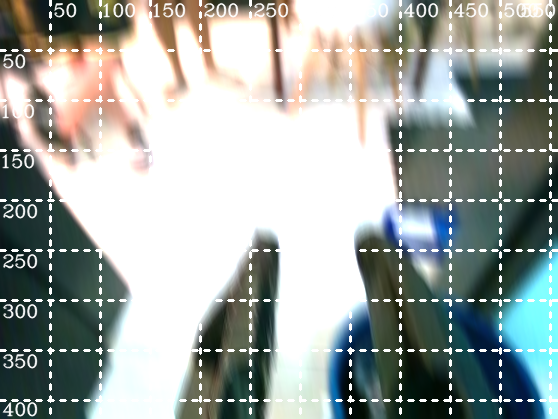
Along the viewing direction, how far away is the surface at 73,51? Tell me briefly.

Maybe 39.4 in.

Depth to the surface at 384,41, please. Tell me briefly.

44.7 in, roughly.

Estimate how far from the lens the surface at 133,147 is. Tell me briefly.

I'd say 50.9 in.

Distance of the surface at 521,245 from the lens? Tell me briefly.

Estimated at 18.9 in.

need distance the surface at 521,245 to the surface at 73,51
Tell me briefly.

Estimated: 45.8 in.

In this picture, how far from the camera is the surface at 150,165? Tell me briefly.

The depth is 50.1 in.

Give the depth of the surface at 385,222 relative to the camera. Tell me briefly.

The surface at 385,222 sits about 41.7 in away.

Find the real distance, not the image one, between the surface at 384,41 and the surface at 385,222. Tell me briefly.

Around 22.8 in, point to point.

